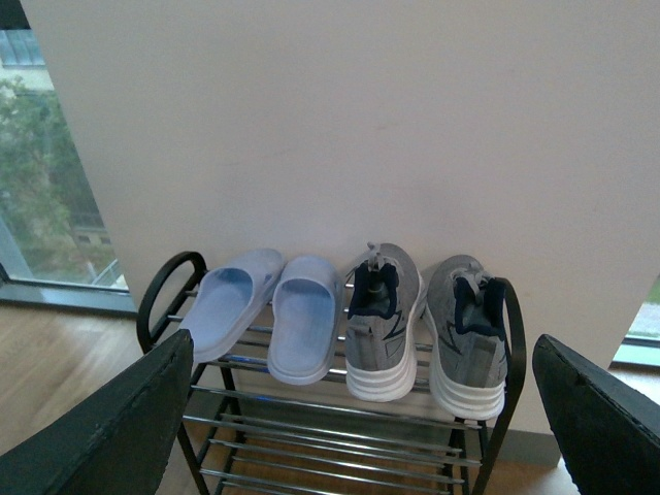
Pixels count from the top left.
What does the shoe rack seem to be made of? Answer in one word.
Metal

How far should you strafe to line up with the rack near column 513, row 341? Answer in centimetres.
right 19 cm

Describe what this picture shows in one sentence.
A pair of light-colored slip-on clogs and a pair of gray sneakers sit on top of a dark shoe rack against a plain wall, with windows at both sides and two dark gripper fingers in the foreground.

